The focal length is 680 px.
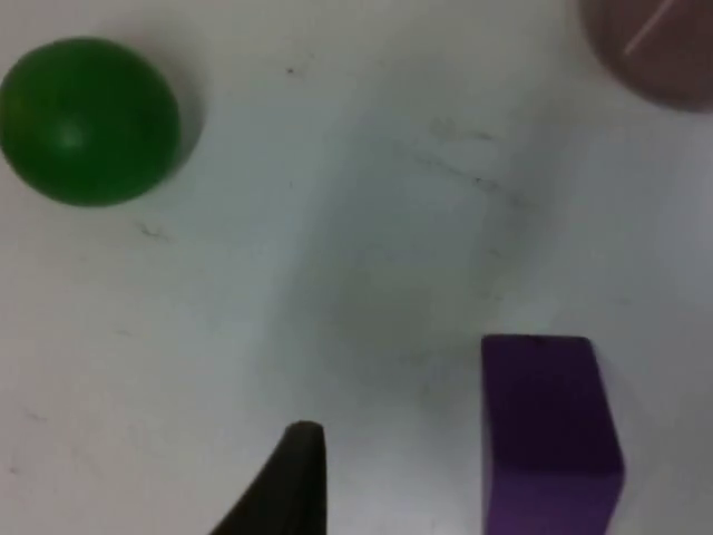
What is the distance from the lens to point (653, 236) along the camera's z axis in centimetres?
18.6

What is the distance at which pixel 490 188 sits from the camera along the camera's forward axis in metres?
0.191

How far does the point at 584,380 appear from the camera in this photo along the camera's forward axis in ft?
0.568

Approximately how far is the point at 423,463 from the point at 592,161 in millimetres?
95

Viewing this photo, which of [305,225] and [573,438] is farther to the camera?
[305,225]

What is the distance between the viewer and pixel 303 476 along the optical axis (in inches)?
3.71

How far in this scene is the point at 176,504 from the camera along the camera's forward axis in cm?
18.4

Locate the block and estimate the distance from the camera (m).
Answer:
(548, 428), 0.161 m

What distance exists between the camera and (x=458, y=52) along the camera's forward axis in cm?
19.7

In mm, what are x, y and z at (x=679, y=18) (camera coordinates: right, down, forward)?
(72, -60, 153)

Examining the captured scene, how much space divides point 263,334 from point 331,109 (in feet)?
0.223

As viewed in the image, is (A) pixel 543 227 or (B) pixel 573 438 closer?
(B) pixel 573 438

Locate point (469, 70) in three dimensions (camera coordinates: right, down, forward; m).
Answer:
(0.033, -0.062, 0.196)

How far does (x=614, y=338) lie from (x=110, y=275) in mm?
140

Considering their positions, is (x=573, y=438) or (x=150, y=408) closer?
(x=573, y=438)

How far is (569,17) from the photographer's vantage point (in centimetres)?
19.7

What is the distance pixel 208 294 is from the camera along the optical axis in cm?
19.1
